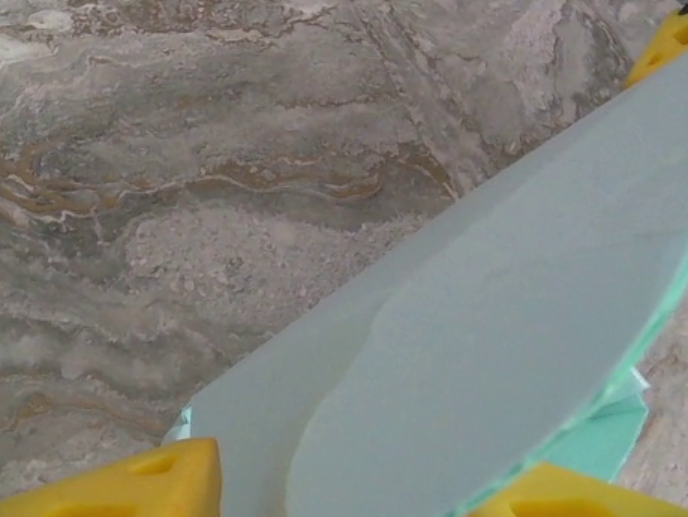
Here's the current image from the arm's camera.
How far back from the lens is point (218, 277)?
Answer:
22.5 cm
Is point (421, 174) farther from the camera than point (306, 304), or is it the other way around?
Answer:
point (421, 174)
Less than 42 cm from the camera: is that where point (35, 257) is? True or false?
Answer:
true
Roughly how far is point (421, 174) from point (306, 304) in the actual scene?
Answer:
10.2 cm
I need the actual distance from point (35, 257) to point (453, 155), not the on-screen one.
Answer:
20.8 cm
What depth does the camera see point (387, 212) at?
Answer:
27.7 cm
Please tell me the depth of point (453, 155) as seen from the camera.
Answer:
31.4 cm
